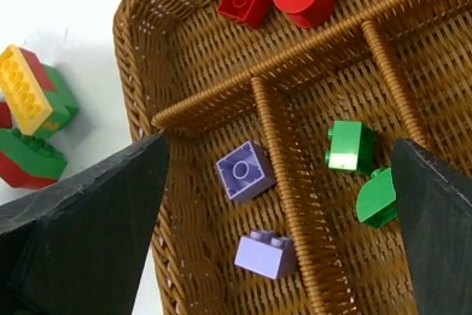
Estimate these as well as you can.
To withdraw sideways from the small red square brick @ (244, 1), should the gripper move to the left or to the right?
right
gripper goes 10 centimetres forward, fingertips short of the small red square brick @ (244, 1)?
Yes
